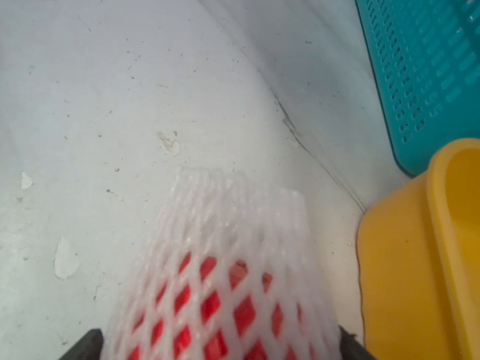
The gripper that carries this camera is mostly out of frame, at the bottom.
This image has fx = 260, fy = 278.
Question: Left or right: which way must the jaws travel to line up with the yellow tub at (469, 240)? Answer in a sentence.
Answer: The lateral correction needed for the yellow tub at (469, 240) is to the right.

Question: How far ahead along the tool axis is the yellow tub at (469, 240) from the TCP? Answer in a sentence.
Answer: Looking down the gripper's axis, the fingertips are behind the yellow tub at (469, 240) by 9.5 centimetres.

